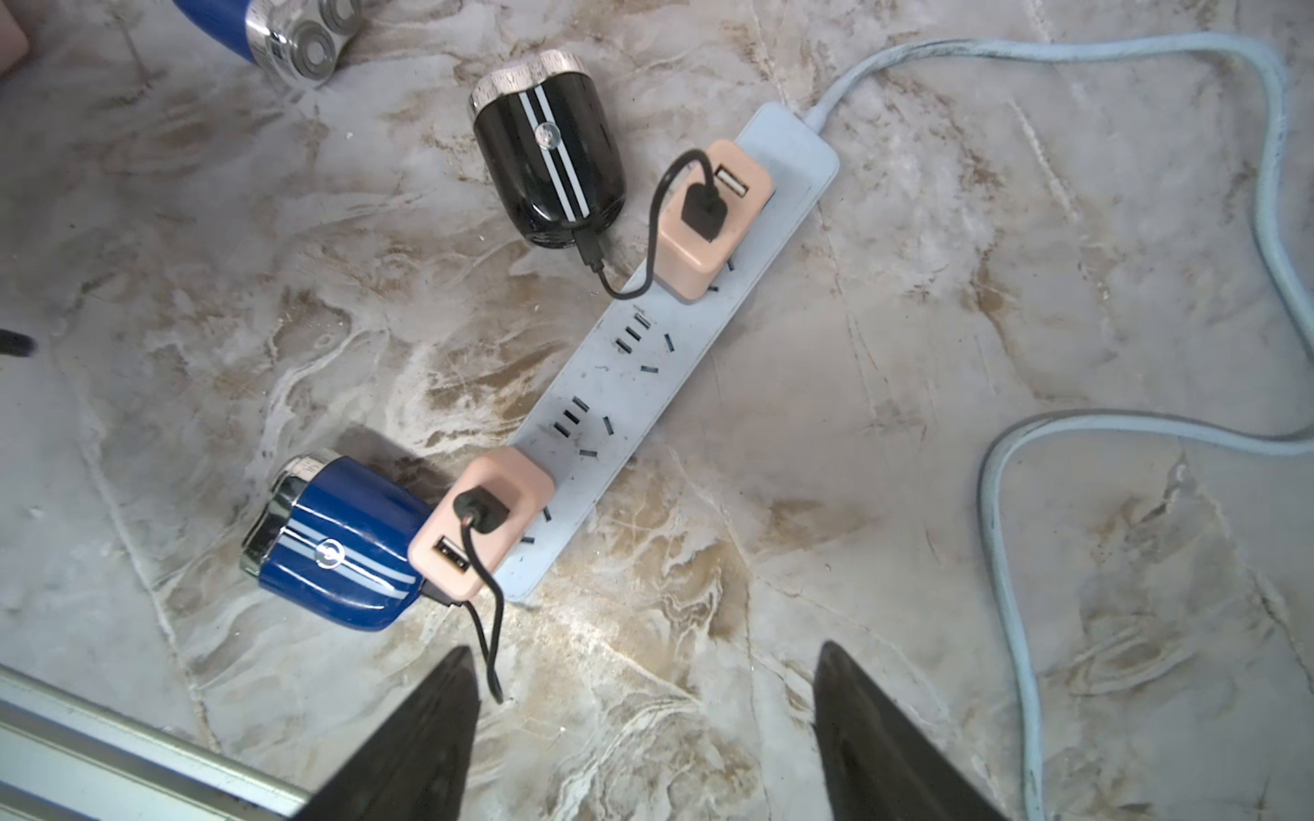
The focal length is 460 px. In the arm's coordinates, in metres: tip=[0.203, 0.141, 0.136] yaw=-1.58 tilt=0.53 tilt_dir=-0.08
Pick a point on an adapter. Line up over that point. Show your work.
Adapter: at (695, 243)
Spot straight below the gripper: (637, 541)
Error right in the picture ~ 0.016 m
Error up in the picture ~ 0.105 m
Picture right, in the arm's axes = (cos(yaw), sin(yaw)) = (cos(-1.58), sin(-1.58)) = (-0.009, -1.000)
Picture up, in the arm's axes = (-sin(yaw), cos(yaw)) = (1.000, -0.009)
Move = error right * picture right + error up * picture up = 0.016 * (-0.009, -1.000) + 0.105 * (1.000, -0.009) = (0.105, -0.017) m
Target = tip + move = (0.203, 0.141) + (0.105, -0.017) = (0.308, 0.124) m
Distance to move = sqrt(0.105**2 + (-0.017)**2) = 0.106 m
Already lined up (within 0.02 m)? 0.106 >= 0.02, so no
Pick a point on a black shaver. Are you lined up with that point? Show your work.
Black shaver: at (545, 138)
Spot straight below the gripper: (637, 541)
Error right in the picture ~ -0.040 m
Error up in the picture ~ 0.160 m
Picture right, in the arm's axes = (cos(yaw), sin(yaw)) = (cos(-1.58), sin(-1.58)) = (-0.009, -1.000)
Picture up, in the arm's axes = (-sin(yaw), cos(yaw)) = (1.000, -0.009)
Move = error right * picture right + error up * picture up = -0.040 * (-0.009, -1.000) + 0.160 * (1.000, -0.009) = (0.160, 0.039) m
Target = tip + move = (0.203, 0.141) + (0.160, 0.039) = (0.363, 0.180) m
Distance to move = sqrt(0.160**2 + 0.039**2) = 0.165 m
Lined up (within 0.02 m)? 0.165 >= 0.02, so no
